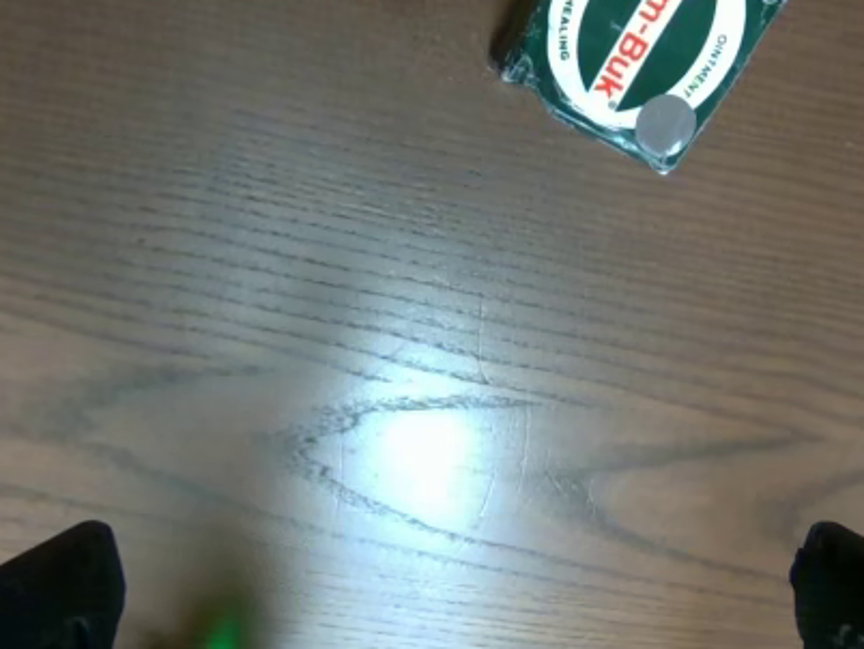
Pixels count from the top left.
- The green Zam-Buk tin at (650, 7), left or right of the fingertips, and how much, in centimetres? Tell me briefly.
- About 5.4 cm to the right.
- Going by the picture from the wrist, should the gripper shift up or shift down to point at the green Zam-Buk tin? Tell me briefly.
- Move the hand up.
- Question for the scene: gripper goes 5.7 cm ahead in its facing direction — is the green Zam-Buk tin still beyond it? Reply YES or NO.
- YES
